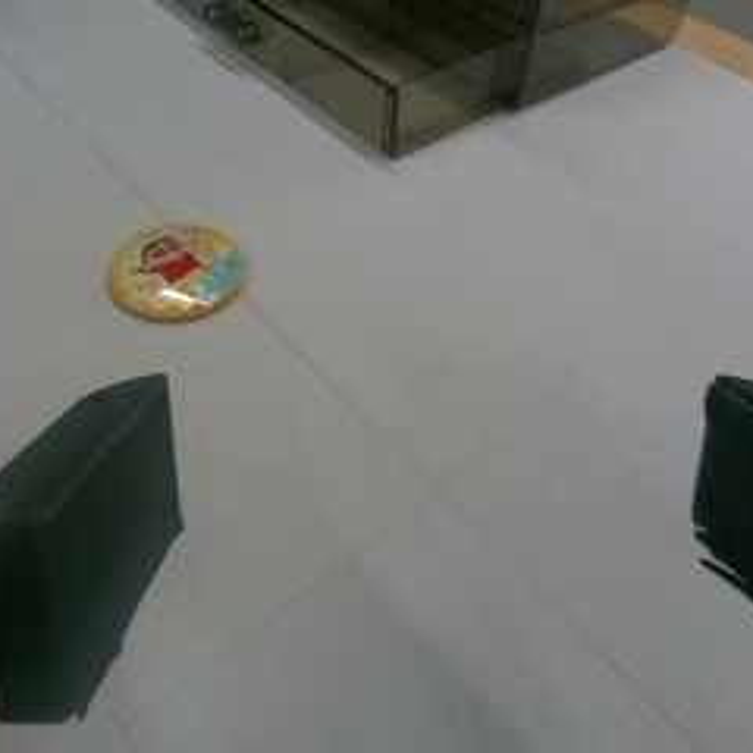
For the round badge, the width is 1.7 inches.
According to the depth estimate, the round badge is 8.9 inches from the camera.
